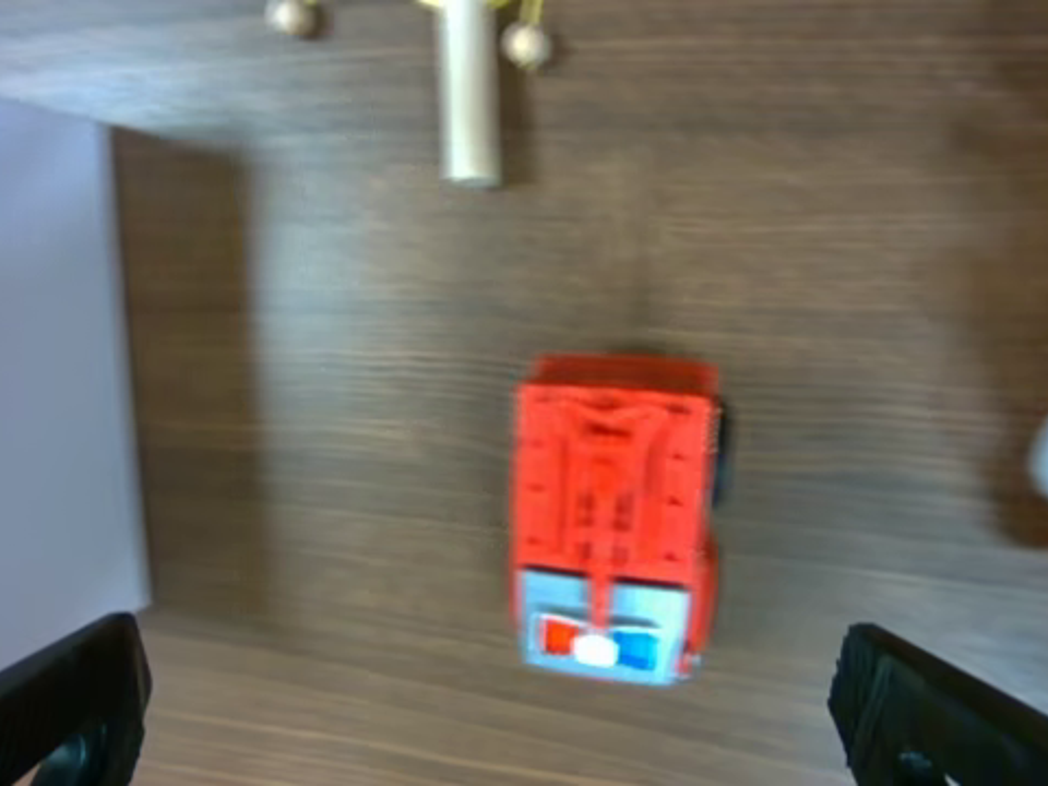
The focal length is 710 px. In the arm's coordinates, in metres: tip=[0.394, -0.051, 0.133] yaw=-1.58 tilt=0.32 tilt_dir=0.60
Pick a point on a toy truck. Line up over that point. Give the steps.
Toy truck: pixel (623, 429)
Where the gripper would land: (563, 485)
Gap right in the image ~ 0.014 m
Gap up in the image ~ 0.015 m
Image right, in the arm's axes = (cos(yaw), sin(yaw)) = (cos(-1.58), sin(-1.58)) = (-0.009, -1.000)
Image up, in the arm's axes = (-sin(yaw), cos(yaw)) = (1.000, -0.009)
Move = gap right * image right + gap up * image up = 0.014 * (-0.009, -1.000) + 0.015 * (1.000, -0.009) = (0.015, -0.014) m
Goal = tip + move = (0.394, -0.051) + (0.015, -0.014) = (0.409, -0.065) m
Distance to move = sqrt(0.015**2 + (-0.014)**2) = 0.021 m
Lined up already (within 0.02 m)? 0.021 >= 0.02, so no
